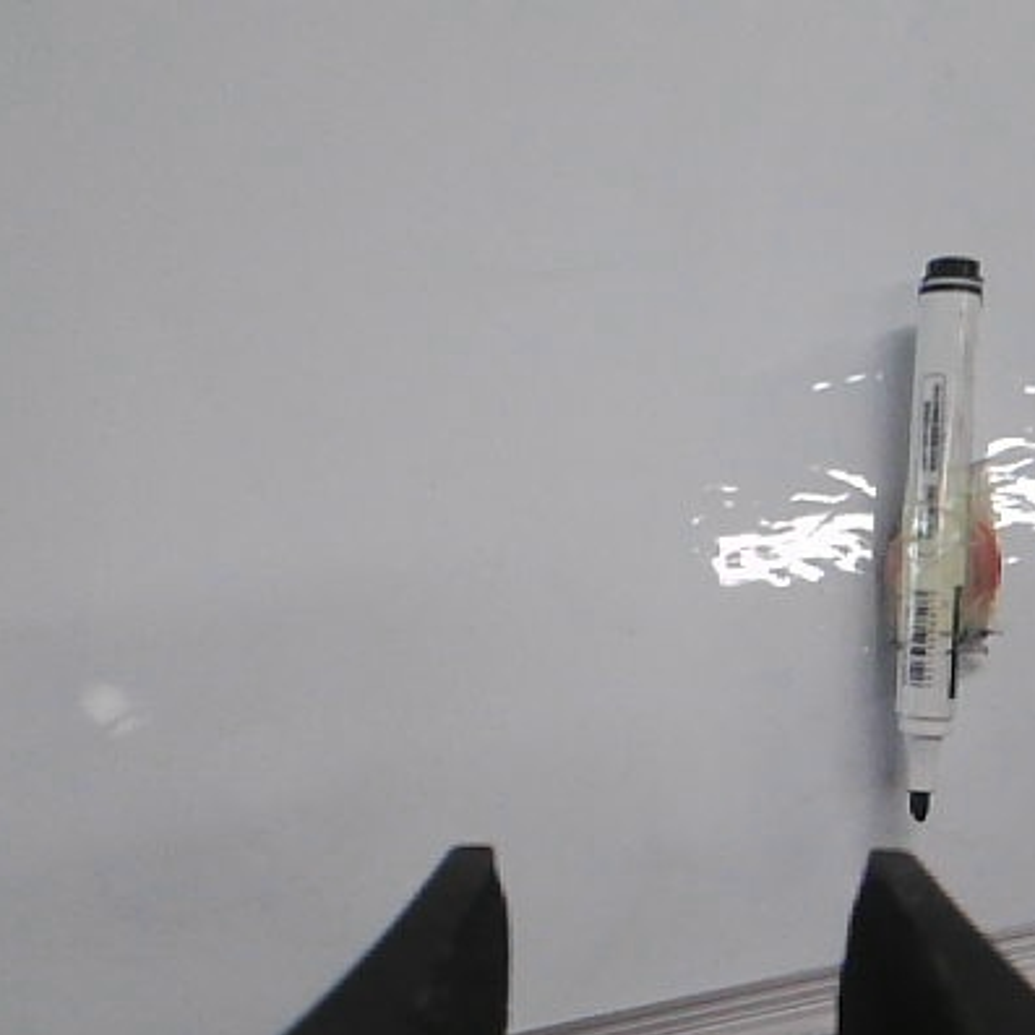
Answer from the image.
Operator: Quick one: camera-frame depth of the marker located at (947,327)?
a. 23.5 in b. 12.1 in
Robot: b.
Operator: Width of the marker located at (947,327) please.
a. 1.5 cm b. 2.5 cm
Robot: a.
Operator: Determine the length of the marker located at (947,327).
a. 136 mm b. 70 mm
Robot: a.
